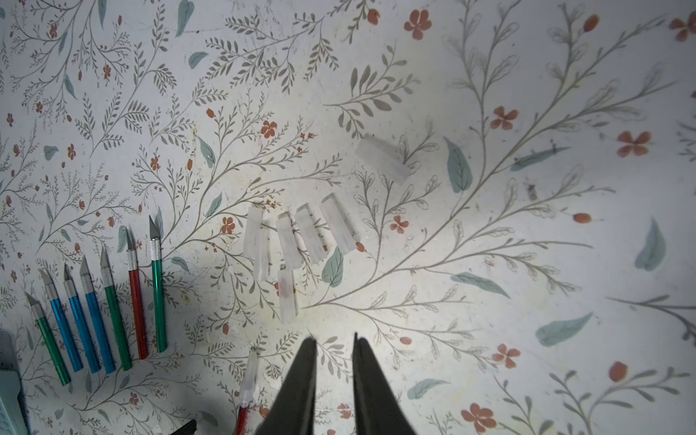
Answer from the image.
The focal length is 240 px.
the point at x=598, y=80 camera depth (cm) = 13
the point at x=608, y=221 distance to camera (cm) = 14
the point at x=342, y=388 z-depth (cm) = 20
